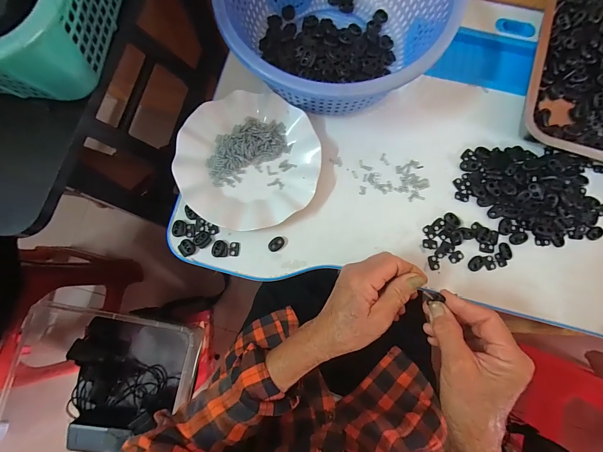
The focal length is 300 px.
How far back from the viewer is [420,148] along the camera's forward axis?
0.403m

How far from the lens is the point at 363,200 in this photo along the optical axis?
0.393 meters

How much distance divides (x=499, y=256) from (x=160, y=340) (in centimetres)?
66.4

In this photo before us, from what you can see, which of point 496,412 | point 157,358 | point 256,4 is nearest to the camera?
point 496,412

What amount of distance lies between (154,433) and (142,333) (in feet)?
1.402

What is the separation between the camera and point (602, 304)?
1.218ft

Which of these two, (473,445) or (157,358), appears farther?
(157,358)

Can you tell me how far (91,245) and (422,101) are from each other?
1.216 meters

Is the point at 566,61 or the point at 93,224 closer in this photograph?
the point at 566,61

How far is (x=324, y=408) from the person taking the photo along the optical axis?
382 mm

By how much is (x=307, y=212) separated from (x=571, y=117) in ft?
1.251

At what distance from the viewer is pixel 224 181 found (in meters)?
0.396

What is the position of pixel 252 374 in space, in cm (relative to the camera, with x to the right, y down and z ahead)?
(-5.1, 15.3, 30.7)

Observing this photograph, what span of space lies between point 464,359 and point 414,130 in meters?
0.289

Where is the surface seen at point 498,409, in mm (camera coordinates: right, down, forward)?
(161, 149, 243)

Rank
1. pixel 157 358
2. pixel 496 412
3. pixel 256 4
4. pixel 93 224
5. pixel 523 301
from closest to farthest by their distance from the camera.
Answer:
pixel 496 412
pixel 523 301
pixel 256 4
pixel 157 358
pixel 93 224

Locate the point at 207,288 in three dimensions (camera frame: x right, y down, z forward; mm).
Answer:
(-321, 213, 1025)

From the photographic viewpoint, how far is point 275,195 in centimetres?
38.4

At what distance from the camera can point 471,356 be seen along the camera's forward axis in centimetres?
25.7

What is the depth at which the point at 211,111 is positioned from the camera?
0.400m

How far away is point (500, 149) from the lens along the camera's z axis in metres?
0.395

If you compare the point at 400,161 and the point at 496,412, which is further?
the point at 400,161

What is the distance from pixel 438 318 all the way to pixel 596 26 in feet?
1.439
